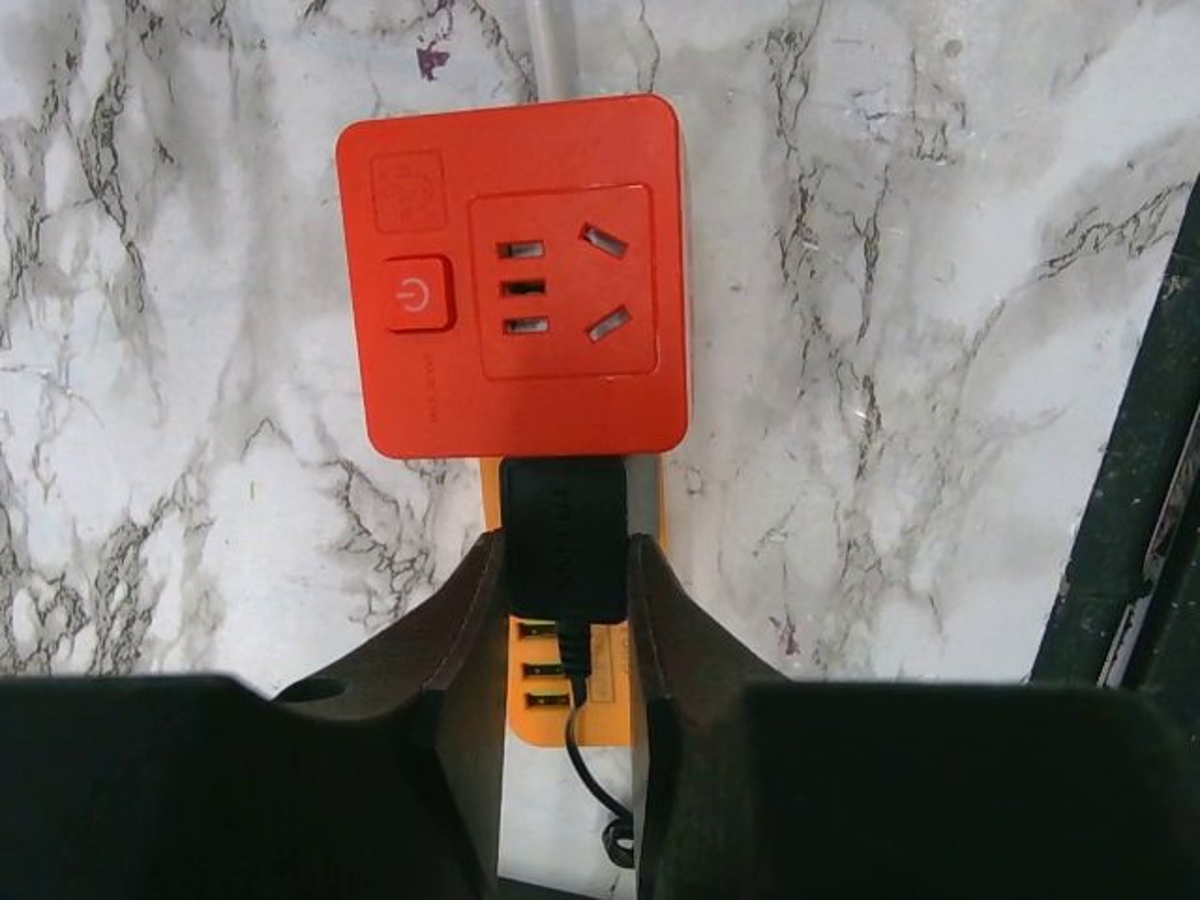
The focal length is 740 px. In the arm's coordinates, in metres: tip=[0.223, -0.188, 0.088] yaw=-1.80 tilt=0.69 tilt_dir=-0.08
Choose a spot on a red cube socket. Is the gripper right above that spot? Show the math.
Red cube socket: at (514, 233)
Spot straight below the gripper: (572, 552)
Error right in the image ≈ -0.007 m
Error up in the image ≈ 0.060 m
Image right, in the arm's axes = (cos(yaw), sin(yaw)) = (cos(-1.80), sin(-1.80)) = (-0.227, -0.974)
Image up, in the arm's axes = (-sin(yaw), cos(yaw)) = (0.974, -0.227)
Move = error right · image right + error up · image up = -0.007 · (-0.227, -0.974) + 0.060 · (0.974, -0.227) = (0.060, -0.007) m
New position = tip + move = (0.223, -0.188) + (0.060, -0.007) = (0.283, -0.195) m
Distance to move = √(0.060² + (-0.007)²) = 0.060 m
Lined up (within 0.02 m)? 0.060 ≥ 0.02, so no
